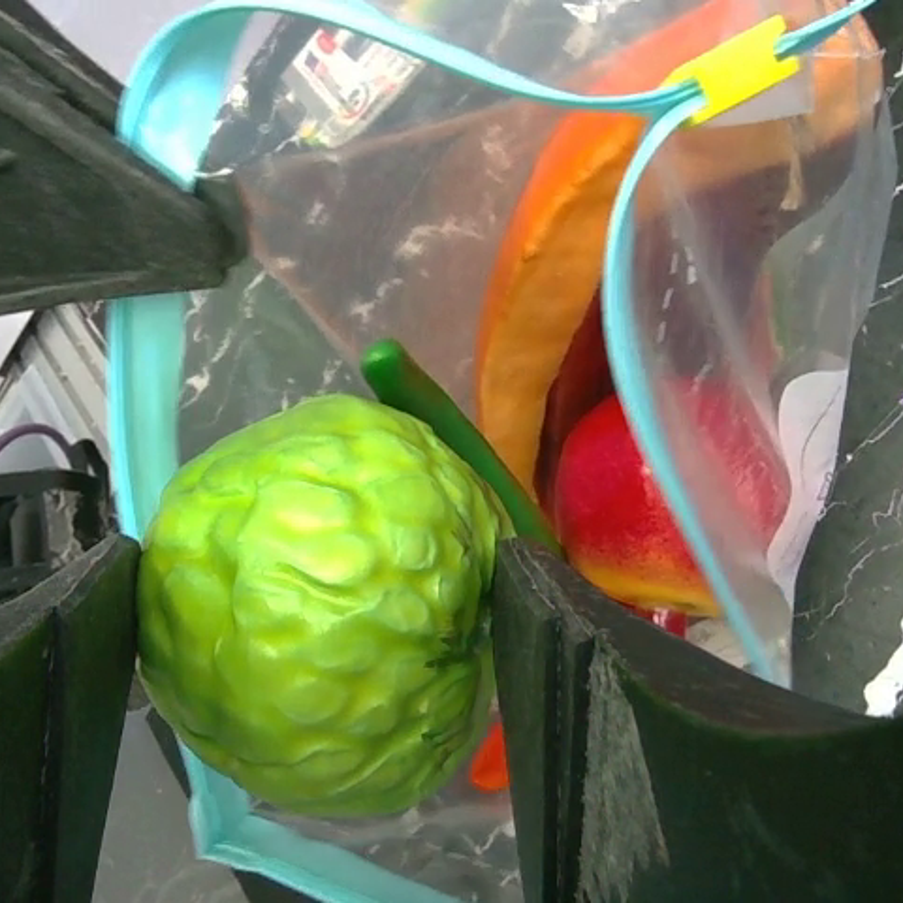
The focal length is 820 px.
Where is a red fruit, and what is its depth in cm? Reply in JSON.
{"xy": [617, 531], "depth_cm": 22.1}
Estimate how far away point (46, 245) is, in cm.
13.2
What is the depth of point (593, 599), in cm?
10.8
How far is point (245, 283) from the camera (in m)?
0.142
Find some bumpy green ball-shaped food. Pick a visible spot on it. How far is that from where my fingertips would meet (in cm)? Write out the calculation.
Where the fingertips would meet: pixel (322, 554), depth: about 14.9 cm
Bumpy green ball-shaped food: pixel (330, 525), depth: about 12.3 cm
Forward = object depth - fingertip depth = 12.3 - 14.9 = -2.6 cm
Right of the fingertips: about 0.3 cm
Down from the fingertips: about -0.7 cm
Distance = sqrt(forward^2 + right^2 + down^2) = sqrt((-2.6)^2 + 0.3^2 + (-0.7)^2) = 2.7 cm
